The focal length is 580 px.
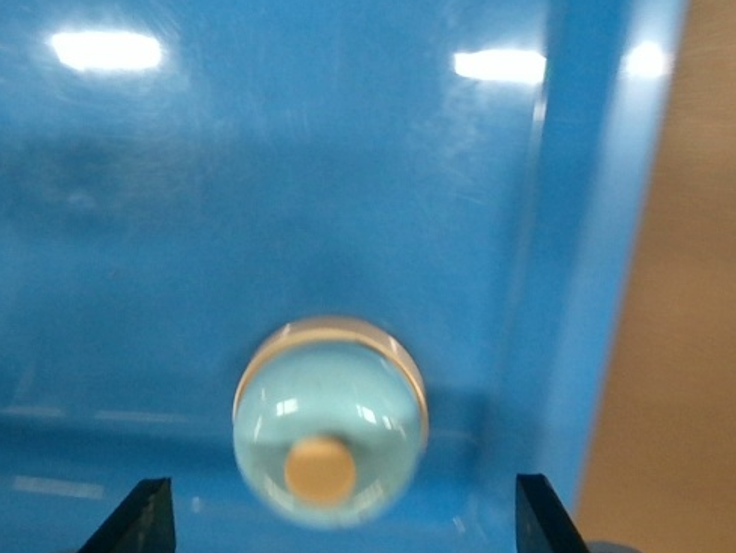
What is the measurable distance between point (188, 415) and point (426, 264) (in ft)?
0.333

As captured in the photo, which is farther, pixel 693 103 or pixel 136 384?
pixel 136 384

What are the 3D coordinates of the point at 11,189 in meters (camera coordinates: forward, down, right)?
(0.193, -0.029, -0.118)

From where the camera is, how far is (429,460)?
0.210m

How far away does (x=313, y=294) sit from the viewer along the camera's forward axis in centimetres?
19.8

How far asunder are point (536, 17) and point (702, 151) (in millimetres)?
69

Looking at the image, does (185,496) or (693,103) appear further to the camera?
(185,496)

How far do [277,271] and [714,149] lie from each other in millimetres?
147

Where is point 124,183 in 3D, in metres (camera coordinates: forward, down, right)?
(0.191, -0.030, -0.079)

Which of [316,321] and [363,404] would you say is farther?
[316,321]

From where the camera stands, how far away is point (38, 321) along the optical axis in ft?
0.672

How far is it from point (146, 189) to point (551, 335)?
0.136 meters

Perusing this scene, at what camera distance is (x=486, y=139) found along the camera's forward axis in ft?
0.596

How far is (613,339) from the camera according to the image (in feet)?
0.654

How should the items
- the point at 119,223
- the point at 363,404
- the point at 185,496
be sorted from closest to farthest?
the point at 363,404
the point at 119,223
the point at 185,496

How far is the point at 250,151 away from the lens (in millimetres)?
187

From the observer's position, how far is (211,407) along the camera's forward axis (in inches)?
8.27

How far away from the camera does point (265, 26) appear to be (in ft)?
0.580

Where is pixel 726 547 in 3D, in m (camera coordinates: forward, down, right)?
(0.219, 0.104, 0.138)

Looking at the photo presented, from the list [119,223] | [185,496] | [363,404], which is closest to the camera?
[363,404]

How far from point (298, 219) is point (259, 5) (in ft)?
0.216

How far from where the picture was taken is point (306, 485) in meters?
0.167

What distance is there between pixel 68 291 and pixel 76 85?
0.225ft
